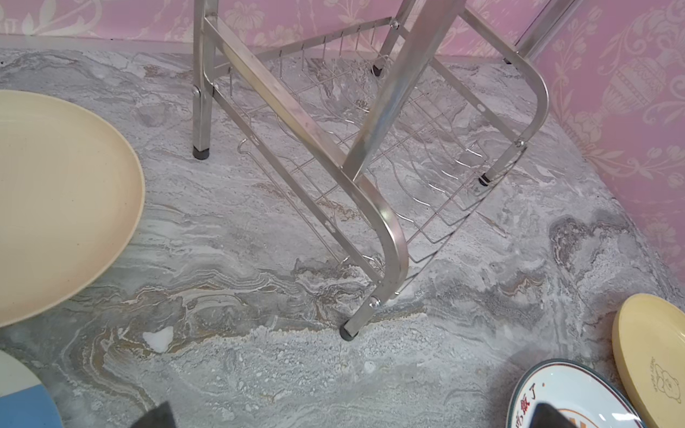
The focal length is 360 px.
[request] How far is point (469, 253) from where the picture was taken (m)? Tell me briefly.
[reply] Depth: 0.448 metres.
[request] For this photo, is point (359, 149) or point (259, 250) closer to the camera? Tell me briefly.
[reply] Looks like point (359, 149).
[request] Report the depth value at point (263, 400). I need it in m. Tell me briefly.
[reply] Roughly 0.292 metres from the viewpoint.
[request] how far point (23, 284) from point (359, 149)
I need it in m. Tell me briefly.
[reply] That's roughly 0.264 metres.
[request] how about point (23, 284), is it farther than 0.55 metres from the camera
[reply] no
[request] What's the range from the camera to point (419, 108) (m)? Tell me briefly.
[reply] That's 0.567 metres.
